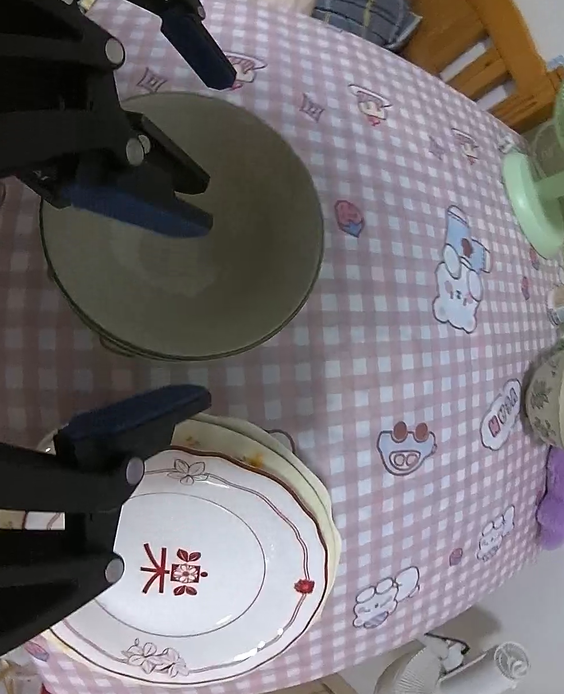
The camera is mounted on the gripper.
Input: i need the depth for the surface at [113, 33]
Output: 19.3 cm
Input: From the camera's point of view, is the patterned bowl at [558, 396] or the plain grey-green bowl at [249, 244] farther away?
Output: the patterned bowl
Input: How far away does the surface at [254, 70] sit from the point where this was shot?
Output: 24.4 cm
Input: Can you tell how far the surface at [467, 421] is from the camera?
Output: 31.4 cm
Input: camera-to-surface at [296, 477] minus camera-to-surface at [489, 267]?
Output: -14.8 cm
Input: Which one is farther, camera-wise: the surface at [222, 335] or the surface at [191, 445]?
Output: the surface at [191, 445]
